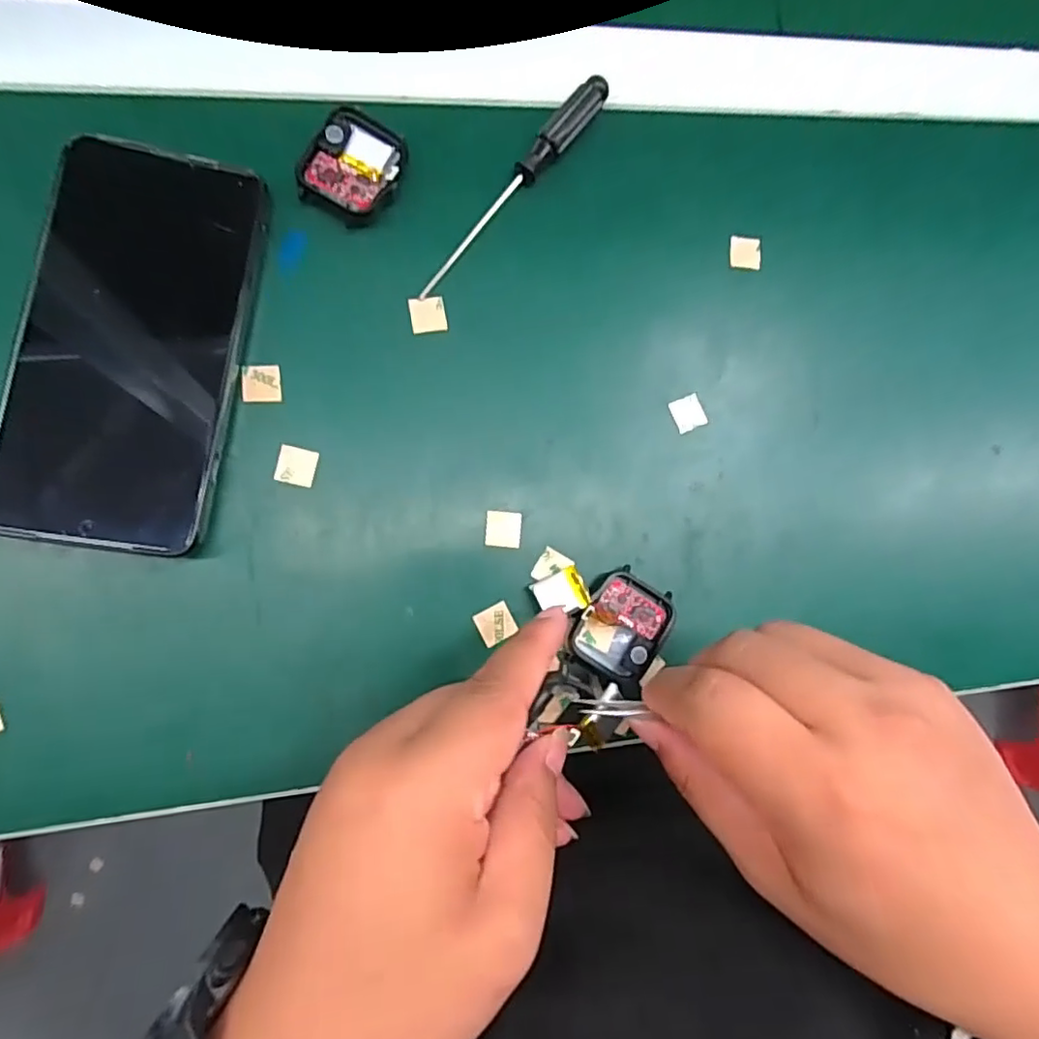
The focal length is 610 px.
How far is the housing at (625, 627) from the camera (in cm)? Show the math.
Opposite edges: (643, 582), (598, 671)
Actual size across the view ≈ 4.5 cm
Size in pixels = √((643 − 598)² + (671 − 582)²) = 100 px
Depth = focal length × actual size ÷ size in pixels = 610 × 4.5 ÷ 100 = 27.4 cm
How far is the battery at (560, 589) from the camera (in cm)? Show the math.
Opposite edges: (537, 604), (584, 581)
Actual size across the view ≈ 2.2 cm
Size in pixels = √((584 − 537)² + (604 − 581)²) = 52 px
Depth = focal length × actual size ÷ size in pixels = 610 × 2.2 ÷ 52 = 25.8 cm
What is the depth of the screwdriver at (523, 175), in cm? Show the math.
Opposite edges: (608, 84), (418, 295)
Actual size across the view ≈ 12.9 cm
Size in pixels = √((608 − 418)² + (295 − 84)²) = 284 px
Depth = focal length × actual size ÷ size in pixels = 610 × 12.9 ÷ 284 = 27.7 cm
